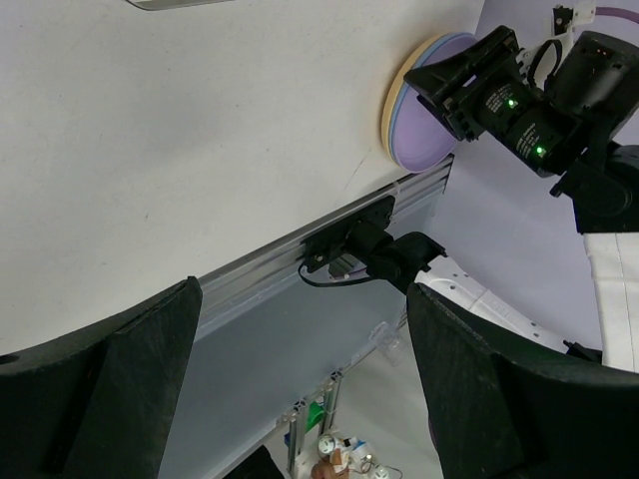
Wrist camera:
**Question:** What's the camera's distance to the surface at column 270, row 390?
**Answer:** Its depth is about 0.765 m.

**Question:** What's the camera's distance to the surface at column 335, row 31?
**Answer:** Its depth is about 0.410 m.

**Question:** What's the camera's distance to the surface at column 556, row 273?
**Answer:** Its depth is about 0.725 m.

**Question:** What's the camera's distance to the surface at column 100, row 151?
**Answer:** Its depth is about 0.312 m.

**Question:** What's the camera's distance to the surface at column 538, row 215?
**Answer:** Its depth is about 0.705 m.

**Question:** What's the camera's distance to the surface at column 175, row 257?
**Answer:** Its depth is about 0.426 m.

